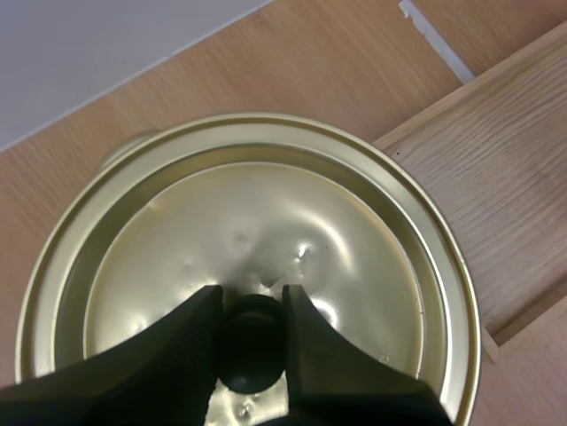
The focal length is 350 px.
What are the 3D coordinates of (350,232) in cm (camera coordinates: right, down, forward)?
(2.5, 0.8, 14.1)

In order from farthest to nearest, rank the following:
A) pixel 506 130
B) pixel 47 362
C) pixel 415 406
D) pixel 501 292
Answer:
pixel 506 130 > pixel 501 292 > pixel 47 362 > pixel 415 406

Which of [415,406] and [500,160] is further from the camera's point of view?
[500,160]

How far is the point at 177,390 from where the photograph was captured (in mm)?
83

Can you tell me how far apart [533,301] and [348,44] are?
0.23 meters

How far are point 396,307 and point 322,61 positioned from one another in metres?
0.21

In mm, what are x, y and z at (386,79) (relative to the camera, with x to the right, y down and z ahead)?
(77, -105, 272)

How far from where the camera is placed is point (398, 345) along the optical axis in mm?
137

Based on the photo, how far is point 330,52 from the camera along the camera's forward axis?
10.83 inches

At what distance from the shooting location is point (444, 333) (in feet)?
0.43

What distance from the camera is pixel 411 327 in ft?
0.45

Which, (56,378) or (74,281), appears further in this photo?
(74,281)

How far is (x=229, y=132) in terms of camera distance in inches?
5.39

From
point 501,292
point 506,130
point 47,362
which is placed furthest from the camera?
point 506,130

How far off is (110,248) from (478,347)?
0.15 meters

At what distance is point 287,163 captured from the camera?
14.2 cm

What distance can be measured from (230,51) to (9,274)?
0.23 metres

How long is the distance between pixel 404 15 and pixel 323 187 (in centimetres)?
22.4

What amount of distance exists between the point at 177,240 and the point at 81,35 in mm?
232

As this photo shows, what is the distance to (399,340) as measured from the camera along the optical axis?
13.7 cm

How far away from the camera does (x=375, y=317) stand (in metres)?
0.14

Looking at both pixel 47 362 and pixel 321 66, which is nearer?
pixel 47 362

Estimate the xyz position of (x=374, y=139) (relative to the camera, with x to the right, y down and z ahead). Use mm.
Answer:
(64, -55, 263)
